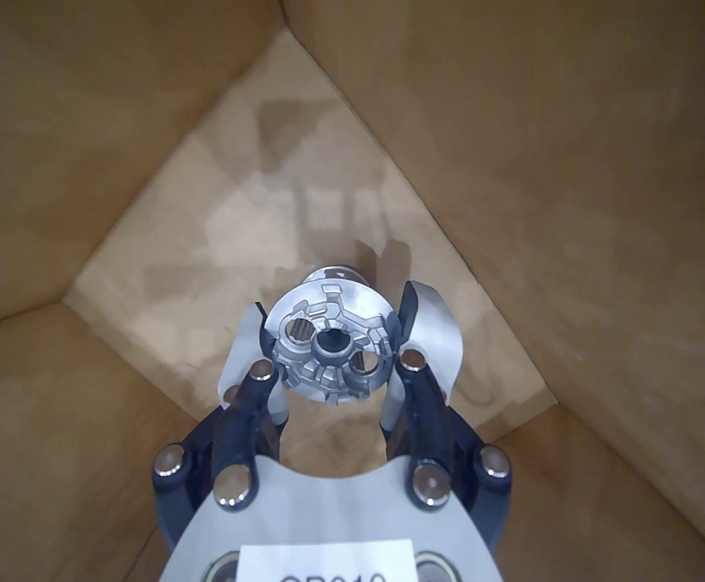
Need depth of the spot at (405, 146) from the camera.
Roughly 11.5 cm.
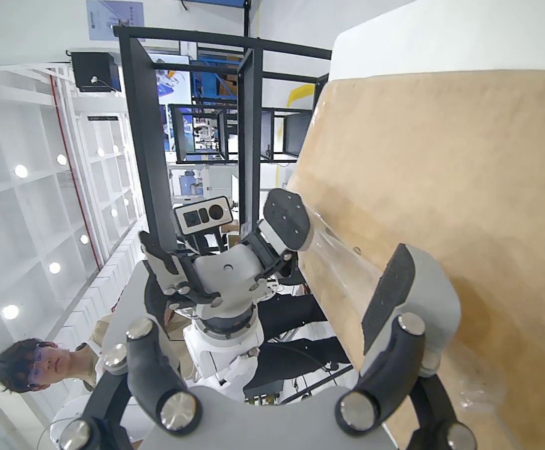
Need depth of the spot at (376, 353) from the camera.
Roughly 6.8 cm.
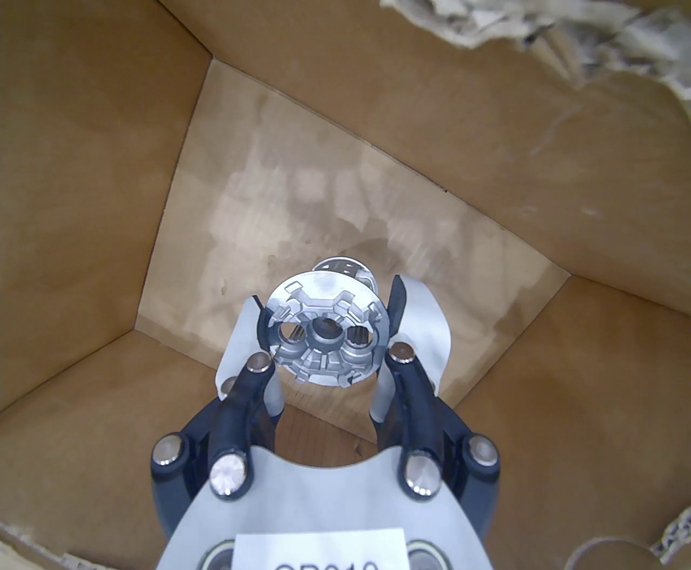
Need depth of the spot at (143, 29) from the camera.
Roughly 10.4 cm.
